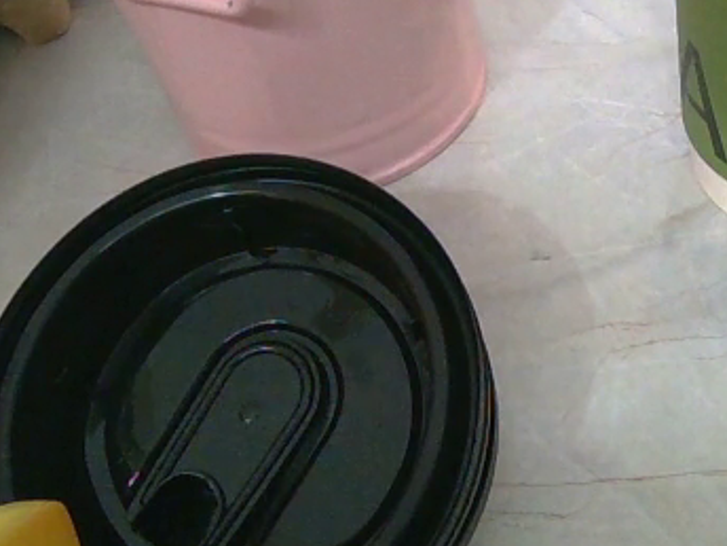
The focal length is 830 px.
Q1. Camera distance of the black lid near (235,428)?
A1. 16.0 centimeters

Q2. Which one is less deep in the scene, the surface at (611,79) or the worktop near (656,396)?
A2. The worktop near (656,396)

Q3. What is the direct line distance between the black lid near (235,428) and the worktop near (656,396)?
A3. 8.6 centimeters

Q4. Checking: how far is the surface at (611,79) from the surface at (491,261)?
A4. 7.2 centimeters

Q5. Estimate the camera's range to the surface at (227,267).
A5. 17.2 centimeters

